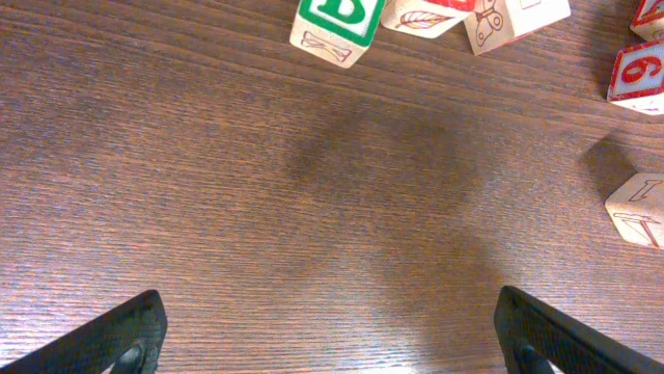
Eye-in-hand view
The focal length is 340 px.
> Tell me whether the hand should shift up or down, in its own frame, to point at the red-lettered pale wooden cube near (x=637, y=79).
Up.
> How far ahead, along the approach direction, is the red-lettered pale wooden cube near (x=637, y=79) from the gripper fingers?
~11.0cm.
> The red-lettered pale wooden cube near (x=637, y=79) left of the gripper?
No.
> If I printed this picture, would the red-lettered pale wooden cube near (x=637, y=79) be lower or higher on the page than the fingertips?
Higher.
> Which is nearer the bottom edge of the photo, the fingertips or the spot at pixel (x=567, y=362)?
The spot at pixel (x=567, y=362).
